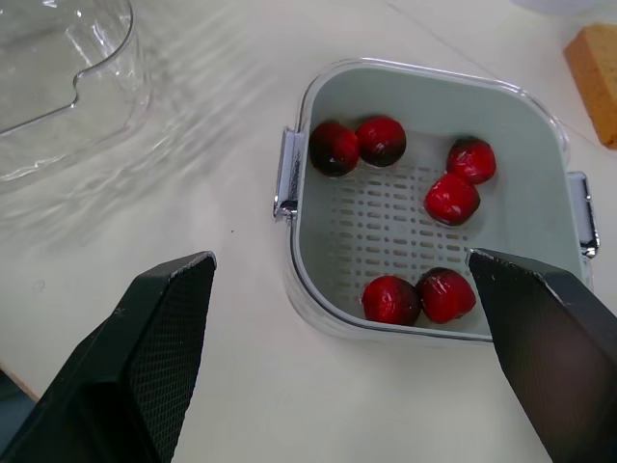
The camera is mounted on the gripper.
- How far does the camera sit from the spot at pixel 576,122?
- 31.9 centimeters
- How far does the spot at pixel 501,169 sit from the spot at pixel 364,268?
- 10.5 centimeters
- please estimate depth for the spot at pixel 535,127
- 21.3 centimeters
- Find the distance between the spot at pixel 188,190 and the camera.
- 25.1 centimeters
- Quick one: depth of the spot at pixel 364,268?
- 23.2 centimeters
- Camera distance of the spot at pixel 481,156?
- 23.6 centimeters
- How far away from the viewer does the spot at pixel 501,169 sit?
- 23.4 centimeters
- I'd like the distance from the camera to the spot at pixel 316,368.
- 22.3 centimeters
